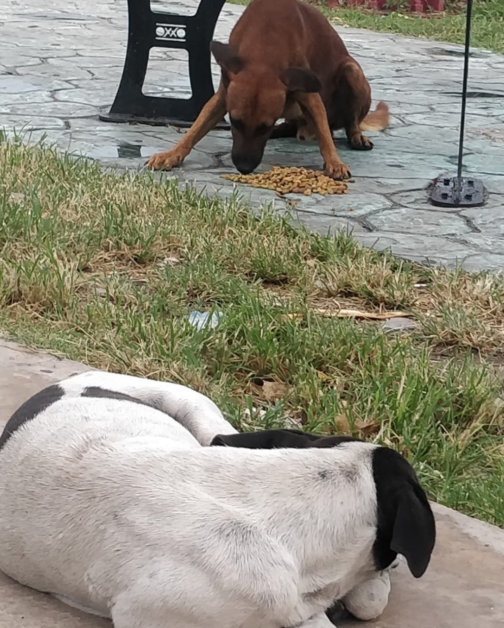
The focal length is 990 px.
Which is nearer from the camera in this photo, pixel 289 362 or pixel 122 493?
pixel 122 493

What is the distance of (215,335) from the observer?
3.28 meters

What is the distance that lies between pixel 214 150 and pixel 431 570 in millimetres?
4627

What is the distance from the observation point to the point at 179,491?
70.8 inches

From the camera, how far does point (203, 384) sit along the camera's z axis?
117 inches

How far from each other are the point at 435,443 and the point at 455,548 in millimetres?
551

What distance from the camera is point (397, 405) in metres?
2.82

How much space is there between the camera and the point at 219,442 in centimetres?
206

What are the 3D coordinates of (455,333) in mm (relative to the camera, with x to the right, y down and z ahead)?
(715, 67, 3475)

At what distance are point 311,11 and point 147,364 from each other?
386 cm

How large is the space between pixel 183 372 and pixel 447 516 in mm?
1010

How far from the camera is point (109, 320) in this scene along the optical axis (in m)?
3.39

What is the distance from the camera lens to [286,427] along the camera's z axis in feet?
9.05

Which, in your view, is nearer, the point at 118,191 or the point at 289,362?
the point at 289,362

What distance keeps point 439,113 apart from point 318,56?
5.75 ft

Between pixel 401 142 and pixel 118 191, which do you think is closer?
pixel 118 191

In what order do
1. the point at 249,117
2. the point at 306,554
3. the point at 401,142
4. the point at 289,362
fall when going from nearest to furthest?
the point at 306,554
the point at 289,362
the point at 249,117
the point at 401,142

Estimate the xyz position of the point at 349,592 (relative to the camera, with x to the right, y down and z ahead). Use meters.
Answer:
(0.18, 0.52, 1.87)

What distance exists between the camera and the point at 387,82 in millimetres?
8875

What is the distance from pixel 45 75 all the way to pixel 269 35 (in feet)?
11.0

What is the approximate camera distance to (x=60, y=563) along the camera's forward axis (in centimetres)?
182

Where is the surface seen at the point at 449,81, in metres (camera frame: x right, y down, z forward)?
(1.80, -2.12, 9.05)

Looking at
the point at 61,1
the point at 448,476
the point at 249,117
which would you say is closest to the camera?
the point at 448,476
